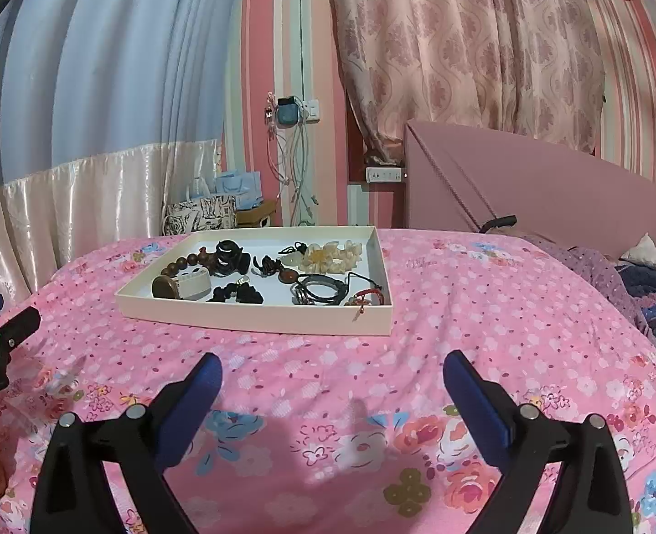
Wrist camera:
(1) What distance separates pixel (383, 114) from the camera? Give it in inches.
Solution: 39.6
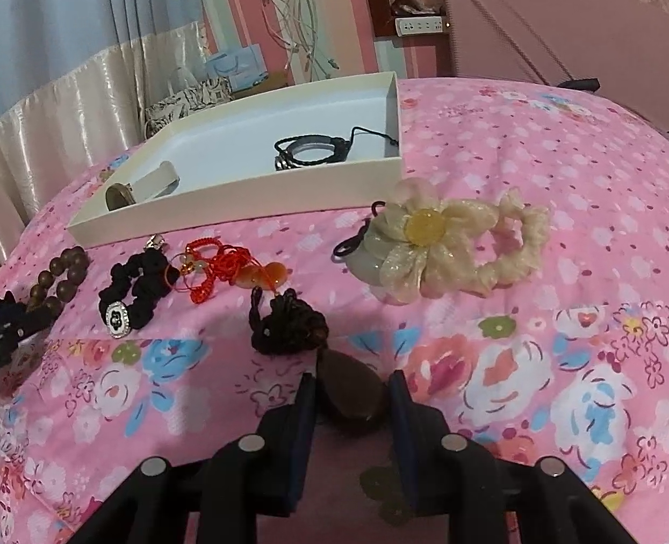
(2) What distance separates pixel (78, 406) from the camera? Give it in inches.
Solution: 5.5
